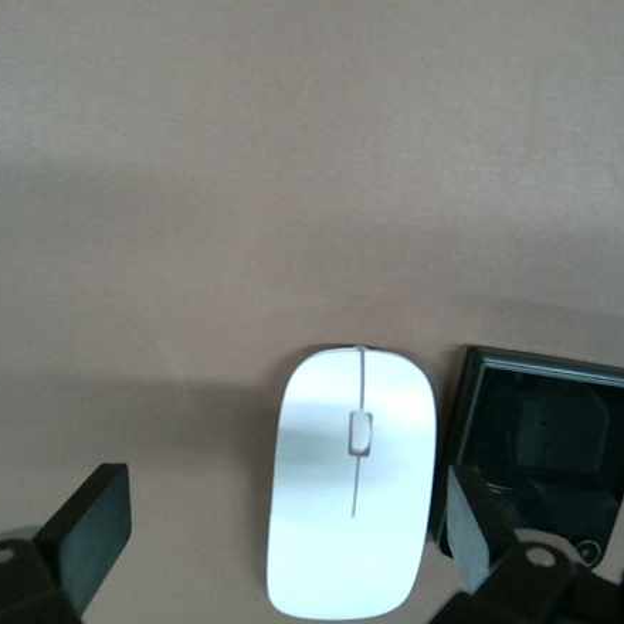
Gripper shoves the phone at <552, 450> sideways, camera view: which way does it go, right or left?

right

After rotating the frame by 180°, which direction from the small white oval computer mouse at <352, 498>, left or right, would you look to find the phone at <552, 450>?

left

